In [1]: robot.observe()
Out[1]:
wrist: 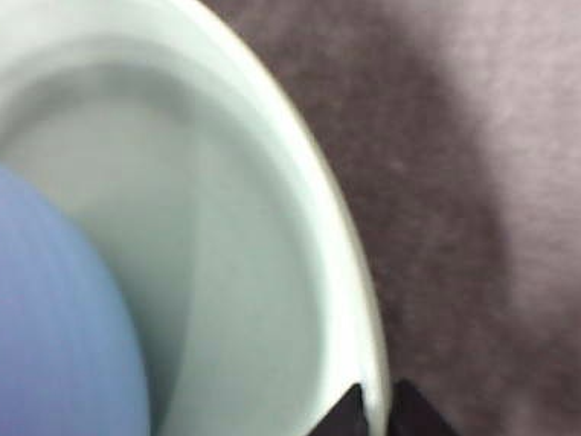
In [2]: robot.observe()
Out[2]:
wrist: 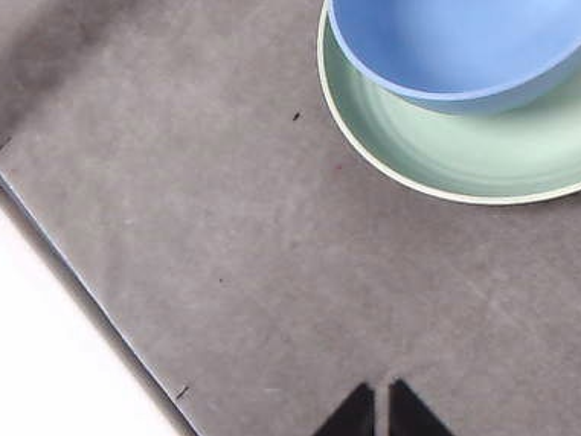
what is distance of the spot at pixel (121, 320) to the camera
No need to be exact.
The spot at pixel (121, 320) lies at roughly 15 inches from the camera.
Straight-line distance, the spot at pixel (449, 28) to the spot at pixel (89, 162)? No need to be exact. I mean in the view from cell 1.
The vector from the spot at pixel (449, 28) to the spot at pixel (89, 162) has a length of 4 inches.
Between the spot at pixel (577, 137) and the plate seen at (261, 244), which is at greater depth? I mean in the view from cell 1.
Between the spot at pixel (577, 137) and the plate seen at (261, 244), the greater distance from the camera belongs to the plate seen at (261, 244).
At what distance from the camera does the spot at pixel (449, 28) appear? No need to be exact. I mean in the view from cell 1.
Measured from the camera, the spot at pixel (449, 28) is 6 inches away.
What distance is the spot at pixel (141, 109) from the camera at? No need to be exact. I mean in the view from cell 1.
The spot at pixel (141, 109) lies at roughly 7 inches from the camera.
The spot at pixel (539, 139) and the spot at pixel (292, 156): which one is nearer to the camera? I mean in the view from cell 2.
Comparing the spot at pixel (539, 139) and the spot at pixel (292, 156), the smaller distance from the camera belongs to the spot at pixel (539, 139).
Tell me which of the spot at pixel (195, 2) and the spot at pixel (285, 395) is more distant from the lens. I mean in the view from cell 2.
Of the spot at pixel (195, 2) and the spot at pixel (285, 395), the one with the larger depth is the spot at pixel (195, 2).
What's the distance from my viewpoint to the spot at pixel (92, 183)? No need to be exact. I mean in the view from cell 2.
The spot at pixel (92, 183) is at a depth of 17 inches.
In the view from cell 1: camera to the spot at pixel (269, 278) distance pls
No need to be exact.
The spot at pixel (269, 278) appears at a camera distance of 6 inches.
